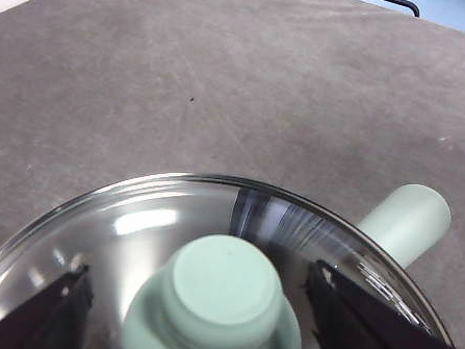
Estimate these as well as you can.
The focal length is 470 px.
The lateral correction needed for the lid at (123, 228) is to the left.
